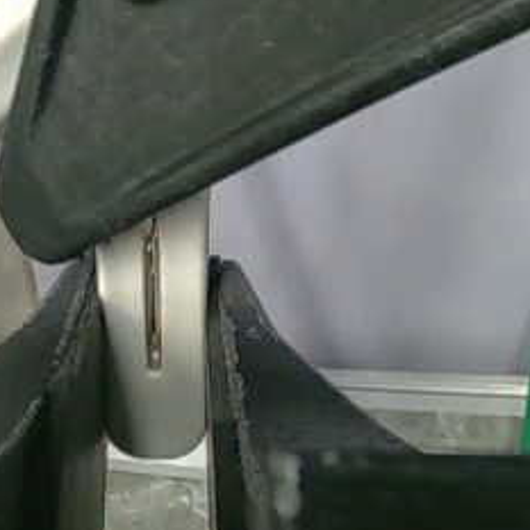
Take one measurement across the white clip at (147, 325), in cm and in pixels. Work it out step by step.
Actual size ≈ 1.3 cm
Edge pixels: (105, 325), (203, 325)
Apparent size = 203 - 105 = 98 px
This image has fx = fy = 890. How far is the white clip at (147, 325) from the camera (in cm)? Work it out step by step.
Depth = focal length × actual size / apparent size = 890 × 1.3 / 98 = 11.8 cm
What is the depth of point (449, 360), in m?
0.671
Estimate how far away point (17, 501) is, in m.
0.061
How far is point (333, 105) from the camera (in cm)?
9.4
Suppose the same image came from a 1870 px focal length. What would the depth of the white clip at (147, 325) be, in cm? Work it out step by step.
Depth = focal length × actual size / apparent size = 1870 × 1.3 / 98 = 24.8 cm
